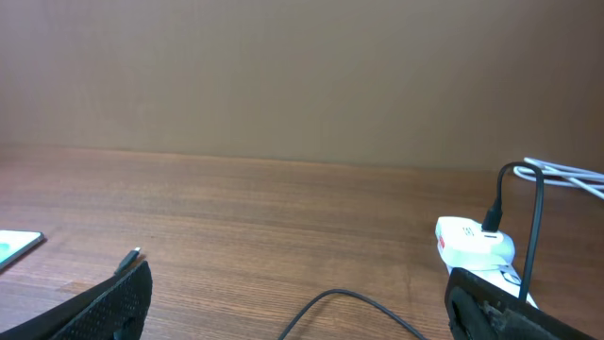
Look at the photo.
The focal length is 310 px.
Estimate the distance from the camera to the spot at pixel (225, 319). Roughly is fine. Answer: 12in
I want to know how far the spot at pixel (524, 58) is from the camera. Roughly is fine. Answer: 20in
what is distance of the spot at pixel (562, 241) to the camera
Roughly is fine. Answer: 16in
